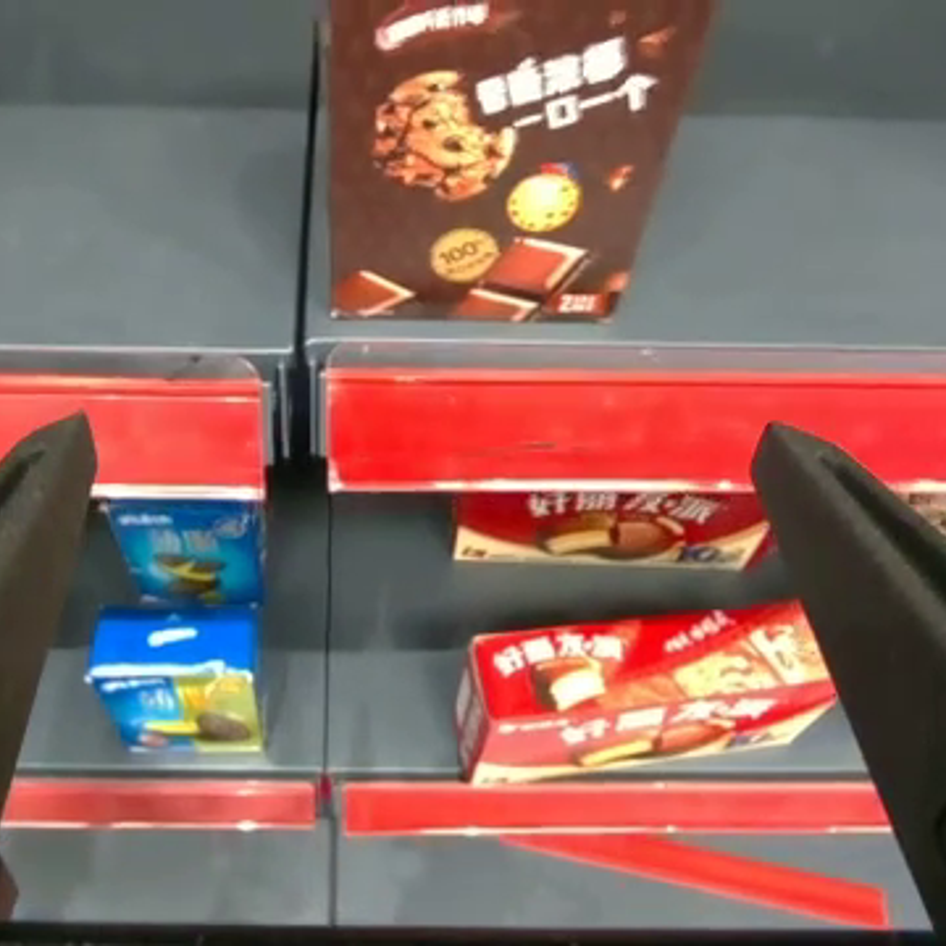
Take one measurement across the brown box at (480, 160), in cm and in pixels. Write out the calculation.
Actual size ≈ 8.8 cm
Edges: (332, 160), (663, 160)
Size in pixels = 663 - 332 = 331 px
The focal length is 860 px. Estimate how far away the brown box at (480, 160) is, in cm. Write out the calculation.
Depth = focal length · actual size / size in pixels = 860 · 8.8 / 331 = 22.9 cm
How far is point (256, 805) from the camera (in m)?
0.58
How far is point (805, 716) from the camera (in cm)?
55.6
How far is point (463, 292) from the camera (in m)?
0.26
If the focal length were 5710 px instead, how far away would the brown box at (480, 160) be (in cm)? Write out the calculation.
Depth = focal length · actual size / size in pixels = 5710 · 8.8 / 331 = 151.8 cm
